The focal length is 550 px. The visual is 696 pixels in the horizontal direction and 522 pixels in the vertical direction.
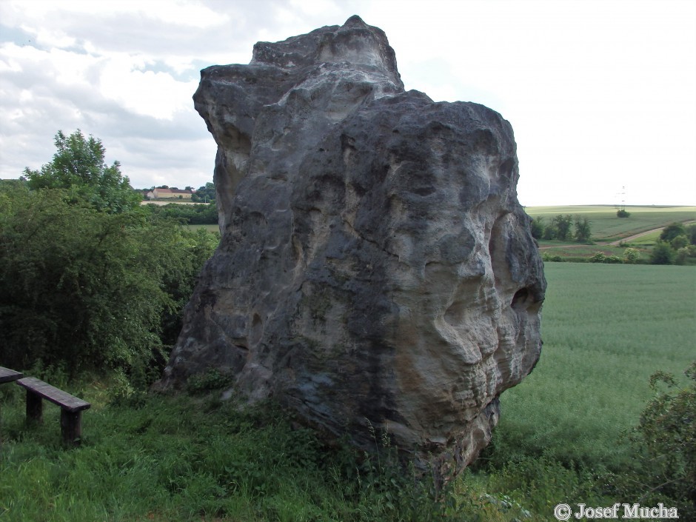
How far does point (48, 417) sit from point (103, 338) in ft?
8.83

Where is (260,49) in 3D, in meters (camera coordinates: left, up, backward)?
(1.58, 3.80, -9.92)

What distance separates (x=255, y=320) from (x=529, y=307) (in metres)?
3.82

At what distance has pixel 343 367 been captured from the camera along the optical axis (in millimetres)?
5848

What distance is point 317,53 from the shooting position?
361 inches

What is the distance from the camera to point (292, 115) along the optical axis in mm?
8242

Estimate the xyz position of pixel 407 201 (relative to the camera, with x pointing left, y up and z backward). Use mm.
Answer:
(-607, 603, -5605)

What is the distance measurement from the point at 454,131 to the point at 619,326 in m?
16.4

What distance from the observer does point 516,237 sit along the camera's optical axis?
7.03 m

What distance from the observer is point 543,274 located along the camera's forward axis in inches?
294

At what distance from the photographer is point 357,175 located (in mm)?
6133

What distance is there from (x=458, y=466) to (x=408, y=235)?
2892 millimetres

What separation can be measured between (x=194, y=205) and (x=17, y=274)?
4067 centimetres

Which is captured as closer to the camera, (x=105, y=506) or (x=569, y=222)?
(x=105, y=506)

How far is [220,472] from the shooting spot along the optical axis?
215 inches

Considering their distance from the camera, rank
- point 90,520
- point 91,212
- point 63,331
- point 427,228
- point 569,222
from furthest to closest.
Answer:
point 569,222 > point 91,212 > point 63,331 > point 427,228 > point 90,520

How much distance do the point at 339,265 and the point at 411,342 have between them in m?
1.21

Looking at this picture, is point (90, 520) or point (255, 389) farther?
point (255, 389)

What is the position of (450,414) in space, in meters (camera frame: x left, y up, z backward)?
(-1.08, -1.62, -5.81)

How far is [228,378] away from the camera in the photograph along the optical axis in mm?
7660

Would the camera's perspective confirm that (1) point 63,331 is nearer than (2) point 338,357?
No

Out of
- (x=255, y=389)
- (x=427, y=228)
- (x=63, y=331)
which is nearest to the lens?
(x=427, y=228)

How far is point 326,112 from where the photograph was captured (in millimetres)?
8016
